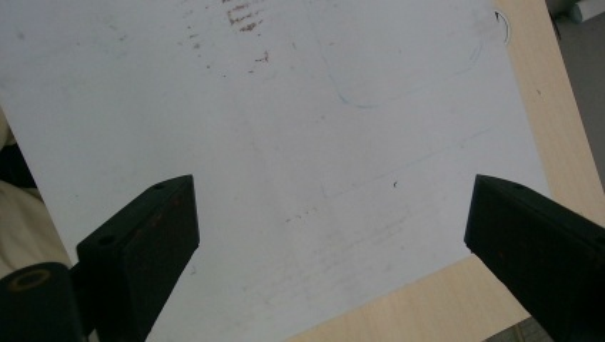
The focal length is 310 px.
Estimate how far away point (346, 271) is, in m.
0.336
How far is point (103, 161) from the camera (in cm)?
29.7
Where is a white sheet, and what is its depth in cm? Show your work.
Position in the image: (321, 143)
Opposite edges: (33, 171), (595, 171)
Apparent span = 595 − 33 = 562 px
Real span ≈ 62.8 cm
Depth = focal length × real span / apparent span = 310 × 62.8 / 562 = 34.6 cm
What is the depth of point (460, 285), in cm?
36.2
